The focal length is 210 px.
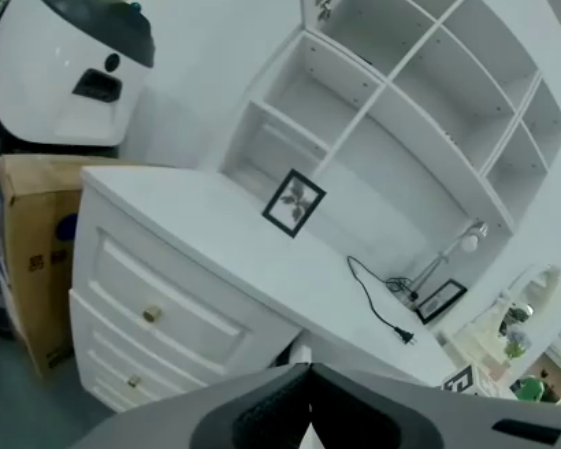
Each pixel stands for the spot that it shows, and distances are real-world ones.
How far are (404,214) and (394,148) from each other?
0.266 m

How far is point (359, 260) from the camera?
2.690 feet

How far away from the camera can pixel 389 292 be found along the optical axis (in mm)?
691

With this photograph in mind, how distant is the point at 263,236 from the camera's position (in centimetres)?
43.1

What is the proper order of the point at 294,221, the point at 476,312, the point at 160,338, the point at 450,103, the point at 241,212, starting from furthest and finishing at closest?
the point at 476,312, the point at 450,103, the point at 294,221, the point at 241,212, the point at 160,338

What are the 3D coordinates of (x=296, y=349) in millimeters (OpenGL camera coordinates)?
(20, -184, -269)

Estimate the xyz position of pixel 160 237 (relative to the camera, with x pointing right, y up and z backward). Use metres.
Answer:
(-0.151, -0.012, -0.247)

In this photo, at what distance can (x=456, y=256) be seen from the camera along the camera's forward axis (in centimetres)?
67.8

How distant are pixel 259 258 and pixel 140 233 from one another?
0.175 metres

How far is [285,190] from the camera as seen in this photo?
1.824 ft

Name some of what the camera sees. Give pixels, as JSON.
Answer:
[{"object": "cardboard box", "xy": [34, 264]}]

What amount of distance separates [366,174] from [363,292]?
1.529ft

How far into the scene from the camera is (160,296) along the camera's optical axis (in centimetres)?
26.8

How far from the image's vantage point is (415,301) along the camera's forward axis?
0.692 m

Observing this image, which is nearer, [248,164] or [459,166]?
[459,166]

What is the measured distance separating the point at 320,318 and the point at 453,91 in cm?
96.5

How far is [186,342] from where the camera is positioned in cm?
28.3

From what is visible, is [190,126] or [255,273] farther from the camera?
[190,126]
